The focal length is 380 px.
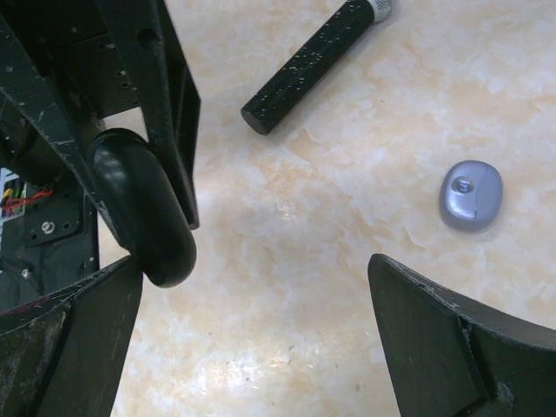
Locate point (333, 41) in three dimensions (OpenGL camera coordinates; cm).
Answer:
(5.9, 18.1, -40.8)

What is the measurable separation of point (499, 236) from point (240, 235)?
234 mm

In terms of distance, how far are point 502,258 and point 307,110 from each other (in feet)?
0.787

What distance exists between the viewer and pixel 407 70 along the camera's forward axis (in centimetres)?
41.7

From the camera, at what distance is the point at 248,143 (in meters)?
0.418

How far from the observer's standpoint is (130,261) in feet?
0.436

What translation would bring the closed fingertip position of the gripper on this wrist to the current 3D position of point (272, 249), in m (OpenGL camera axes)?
(0.003, -0.018, -0.214)

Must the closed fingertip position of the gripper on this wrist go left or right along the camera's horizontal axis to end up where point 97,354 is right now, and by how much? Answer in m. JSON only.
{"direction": "left", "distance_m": 0.043}

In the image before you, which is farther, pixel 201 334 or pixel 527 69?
pixel 527 69

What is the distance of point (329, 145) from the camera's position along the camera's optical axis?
397 millimetres

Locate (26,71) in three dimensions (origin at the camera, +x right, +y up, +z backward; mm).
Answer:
(-91, 50, -132)

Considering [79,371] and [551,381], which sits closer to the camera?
[551,381]

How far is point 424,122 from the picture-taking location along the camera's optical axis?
1.268 feet

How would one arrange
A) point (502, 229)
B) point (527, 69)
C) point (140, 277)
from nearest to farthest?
point (140, 277)
point (502, 229)
point (527, 69)

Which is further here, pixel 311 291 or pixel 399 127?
pixel 399 127

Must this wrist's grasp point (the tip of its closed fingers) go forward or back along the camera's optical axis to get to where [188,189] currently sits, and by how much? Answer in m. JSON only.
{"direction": "forward", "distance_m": 0.023}

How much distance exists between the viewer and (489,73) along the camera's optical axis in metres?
0.396

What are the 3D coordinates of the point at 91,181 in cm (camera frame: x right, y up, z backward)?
(-7.5, 1.1, -14.8)

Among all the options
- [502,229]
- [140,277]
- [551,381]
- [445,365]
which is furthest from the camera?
[502,229]

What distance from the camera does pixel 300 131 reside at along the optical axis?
1.349 feet

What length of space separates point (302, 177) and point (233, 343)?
174mm

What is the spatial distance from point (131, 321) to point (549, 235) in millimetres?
339

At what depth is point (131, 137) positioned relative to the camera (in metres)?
0.144

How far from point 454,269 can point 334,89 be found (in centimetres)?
22.9

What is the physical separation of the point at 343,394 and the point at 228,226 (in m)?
0.185

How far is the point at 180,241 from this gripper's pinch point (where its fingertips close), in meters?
0.034

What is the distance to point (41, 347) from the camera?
7.7cm
